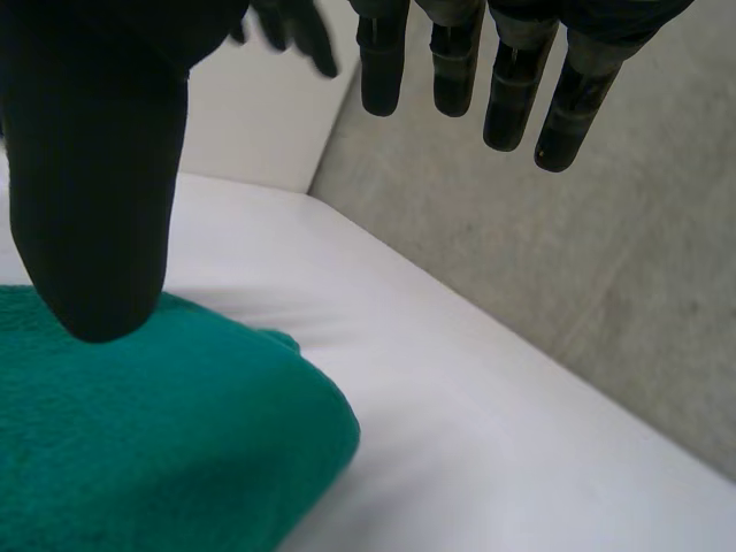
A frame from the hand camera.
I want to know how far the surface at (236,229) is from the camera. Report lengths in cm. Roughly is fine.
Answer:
58 centimetres
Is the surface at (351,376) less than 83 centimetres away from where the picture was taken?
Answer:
yes
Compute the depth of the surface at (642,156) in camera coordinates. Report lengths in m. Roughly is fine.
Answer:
0.56 metres
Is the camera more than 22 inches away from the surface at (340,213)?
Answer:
yes
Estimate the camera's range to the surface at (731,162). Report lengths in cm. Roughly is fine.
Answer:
51 centimetres
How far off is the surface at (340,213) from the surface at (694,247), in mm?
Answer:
571 millimetres
